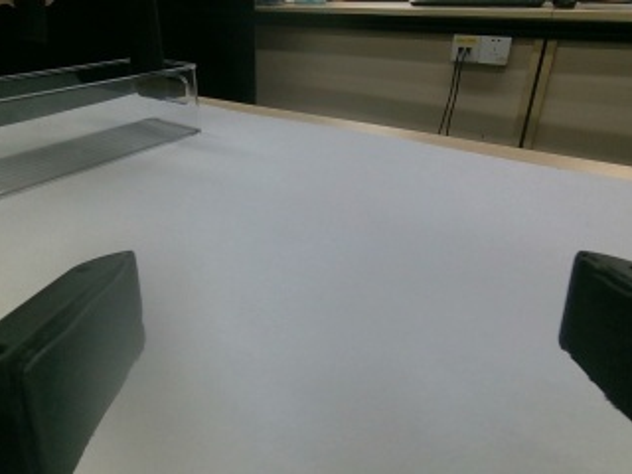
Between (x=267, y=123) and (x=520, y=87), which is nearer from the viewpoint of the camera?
(x=267, y=123)

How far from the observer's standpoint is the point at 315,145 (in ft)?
1.465

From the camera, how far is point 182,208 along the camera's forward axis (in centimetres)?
32.3

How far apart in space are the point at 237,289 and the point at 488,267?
0.147 metres

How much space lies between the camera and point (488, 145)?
499 millimetres

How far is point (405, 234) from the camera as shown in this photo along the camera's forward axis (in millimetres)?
288

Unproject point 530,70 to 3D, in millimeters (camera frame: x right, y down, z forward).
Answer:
(665, -518, 1330)

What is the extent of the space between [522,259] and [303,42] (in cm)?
156.4

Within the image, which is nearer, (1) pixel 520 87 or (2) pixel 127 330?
(2) pixel 127 330

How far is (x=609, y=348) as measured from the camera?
0.268 ft

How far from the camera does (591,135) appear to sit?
1.346 metres

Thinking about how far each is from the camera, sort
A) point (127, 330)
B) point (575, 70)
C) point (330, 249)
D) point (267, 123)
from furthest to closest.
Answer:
point (575, 70) > point (267, 123) > point (330, 249) > point (127, 330)

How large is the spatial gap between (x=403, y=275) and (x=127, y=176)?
26.2cm

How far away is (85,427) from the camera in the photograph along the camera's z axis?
6.5 cm

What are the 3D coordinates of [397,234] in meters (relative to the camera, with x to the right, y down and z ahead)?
(0.055, -0.002, 0.288)

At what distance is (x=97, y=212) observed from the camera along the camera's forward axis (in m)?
0.319

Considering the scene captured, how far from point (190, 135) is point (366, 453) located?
0.402 m
